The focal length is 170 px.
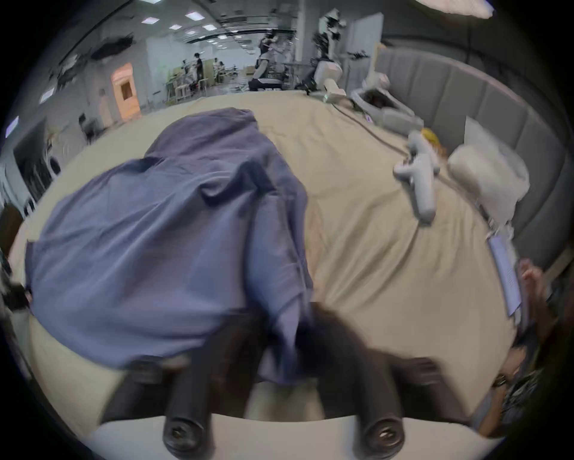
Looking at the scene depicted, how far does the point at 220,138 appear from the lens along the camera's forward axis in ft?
0.735

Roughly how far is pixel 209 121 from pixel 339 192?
23.1 cm

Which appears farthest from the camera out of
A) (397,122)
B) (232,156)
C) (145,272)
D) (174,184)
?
(397,122)

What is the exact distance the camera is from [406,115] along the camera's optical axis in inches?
12.61

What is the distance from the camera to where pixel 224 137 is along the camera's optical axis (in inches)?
8.92

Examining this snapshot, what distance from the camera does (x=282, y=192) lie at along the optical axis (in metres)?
0.152

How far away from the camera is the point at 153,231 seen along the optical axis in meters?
0.113

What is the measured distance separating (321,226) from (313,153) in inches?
5.42

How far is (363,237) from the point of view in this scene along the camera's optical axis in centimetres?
14.9

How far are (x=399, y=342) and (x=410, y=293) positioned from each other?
1.74 inches

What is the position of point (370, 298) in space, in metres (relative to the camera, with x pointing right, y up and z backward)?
(0.064, -0.052, -0.115)

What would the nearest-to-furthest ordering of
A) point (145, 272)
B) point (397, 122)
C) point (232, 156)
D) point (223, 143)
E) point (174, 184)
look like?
point (145, 272) → point (174, 184) → point (232, 156) → point (223, 143) → point (397, 122)

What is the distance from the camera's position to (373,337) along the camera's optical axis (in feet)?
0.317

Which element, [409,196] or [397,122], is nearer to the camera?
[409,196]

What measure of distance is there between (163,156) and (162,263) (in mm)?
162

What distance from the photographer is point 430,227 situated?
165 millimetres

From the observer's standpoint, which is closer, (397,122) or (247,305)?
(247,305)

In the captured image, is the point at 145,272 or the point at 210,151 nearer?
the point at 145,272

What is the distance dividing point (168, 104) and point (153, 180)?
566.8 centimetres

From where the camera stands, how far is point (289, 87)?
117.48 inches

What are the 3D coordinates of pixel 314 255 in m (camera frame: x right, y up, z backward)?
(0.022, -0.020, -0.135)

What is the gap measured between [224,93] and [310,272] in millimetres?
5067

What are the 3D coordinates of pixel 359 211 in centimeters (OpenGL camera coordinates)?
(7.6, 1.9, -16.8)
